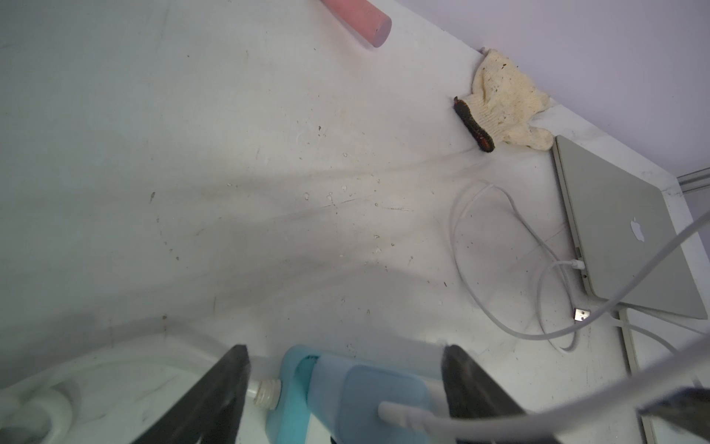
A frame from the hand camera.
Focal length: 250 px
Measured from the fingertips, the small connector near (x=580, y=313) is 32.9cm away.
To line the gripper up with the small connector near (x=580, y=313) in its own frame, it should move 26.4cm to the right and 13.1cm down.
